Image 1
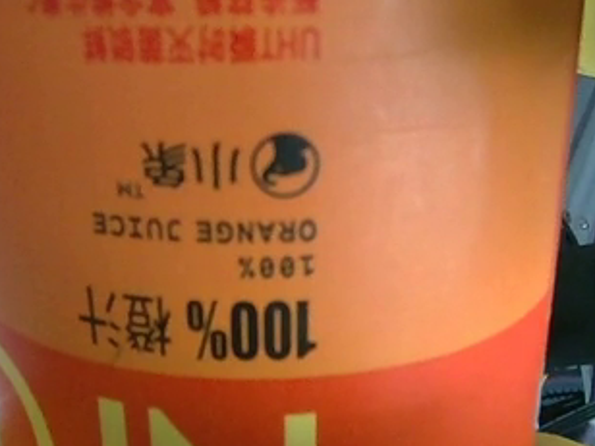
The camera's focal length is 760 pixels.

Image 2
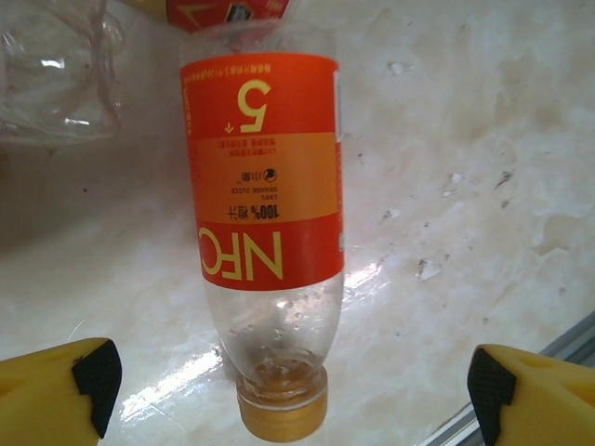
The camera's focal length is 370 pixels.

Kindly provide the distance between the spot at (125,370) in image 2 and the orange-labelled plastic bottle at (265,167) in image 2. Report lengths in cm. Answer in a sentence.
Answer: The real-world distance between the spot at (125,370) in image 2 and the orange-labelled plastic bottle at (265,167) in image 2 is approximately 11.7 centimetres.
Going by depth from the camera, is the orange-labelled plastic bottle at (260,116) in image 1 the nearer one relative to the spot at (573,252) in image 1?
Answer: Yes.
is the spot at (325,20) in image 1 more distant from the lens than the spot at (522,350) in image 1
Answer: No.
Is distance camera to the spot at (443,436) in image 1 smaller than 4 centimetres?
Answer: No.
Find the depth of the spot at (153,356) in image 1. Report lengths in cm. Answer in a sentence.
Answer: The photo places the spot at (153,356) in image 1 at a depth of 5.5 centimetres.
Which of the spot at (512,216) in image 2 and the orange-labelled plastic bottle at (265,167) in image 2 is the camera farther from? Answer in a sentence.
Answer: Of the spot at (512,216) in image 2 and the orange-labelled plastic bottle at (265,167) in image 2, the one sitting further away is the spot at (512,216) in image 2.
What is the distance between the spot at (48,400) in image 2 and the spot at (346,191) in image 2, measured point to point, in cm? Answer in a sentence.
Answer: The 3D distance between the spot at (48,400) in image 2 and the spot at (346,191) in image 2 comes to 15.4 centimetres.
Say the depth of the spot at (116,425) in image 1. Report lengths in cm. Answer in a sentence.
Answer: The photo places the spot at (116,425) in image 1 at a depth of 5.8 centimetres.
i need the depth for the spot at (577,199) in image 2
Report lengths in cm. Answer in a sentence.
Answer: The photo places the spot at (577,199) in image 2 at a depth of 25.4 centimetres.
